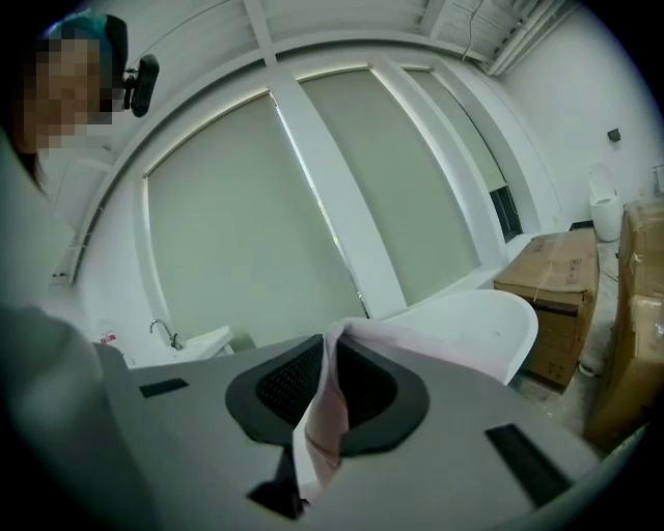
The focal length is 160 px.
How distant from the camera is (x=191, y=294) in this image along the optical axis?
966mm

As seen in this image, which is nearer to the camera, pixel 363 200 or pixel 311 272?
pixel 363 200

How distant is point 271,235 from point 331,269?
44.4 centimetres

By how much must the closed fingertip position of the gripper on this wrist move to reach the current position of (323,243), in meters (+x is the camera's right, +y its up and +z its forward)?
(-0.064, 0.163, 0.869)

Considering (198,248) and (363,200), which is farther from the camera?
(198,248)

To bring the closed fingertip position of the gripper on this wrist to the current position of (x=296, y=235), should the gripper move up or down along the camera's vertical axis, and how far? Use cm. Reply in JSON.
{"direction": "up", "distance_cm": 21.0}

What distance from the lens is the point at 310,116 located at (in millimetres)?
779

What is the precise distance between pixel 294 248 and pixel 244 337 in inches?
29.41

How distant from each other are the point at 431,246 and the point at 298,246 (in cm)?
88.4

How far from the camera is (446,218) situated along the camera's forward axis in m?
0.965

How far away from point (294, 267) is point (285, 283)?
12.1cm

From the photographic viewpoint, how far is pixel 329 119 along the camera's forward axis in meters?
0.929

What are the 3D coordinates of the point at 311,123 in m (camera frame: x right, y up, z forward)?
(-0.139, 0.841, 0.781)

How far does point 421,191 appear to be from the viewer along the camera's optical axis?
0.957 metres

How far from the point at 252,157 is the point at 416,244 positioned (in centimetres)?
131.3

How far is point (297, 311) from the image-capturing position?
980 millimetres

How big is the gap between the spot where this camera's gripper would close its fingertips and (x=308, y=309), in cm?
92.7

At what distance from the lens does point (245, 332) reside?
978 millimetres

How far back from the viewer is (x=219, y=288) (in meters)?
0.974

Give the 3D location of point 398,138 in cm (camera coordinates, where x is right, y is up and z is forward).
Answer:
(47.6, 90.4, 94.1)

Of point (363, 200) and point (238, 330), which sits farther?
point (238, 330)

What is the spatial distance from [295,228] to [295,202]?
6.76 inches

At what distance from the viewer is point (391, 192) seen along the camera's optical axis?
37.57 inches

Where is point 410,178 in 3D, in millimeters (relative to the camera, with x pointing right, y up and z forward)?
(523, 565, 953)

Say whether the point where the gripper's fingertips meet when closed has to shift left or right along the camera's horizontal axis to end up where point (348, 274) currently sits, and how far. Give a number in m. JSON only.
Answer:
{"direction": "right", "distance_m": 0.093}
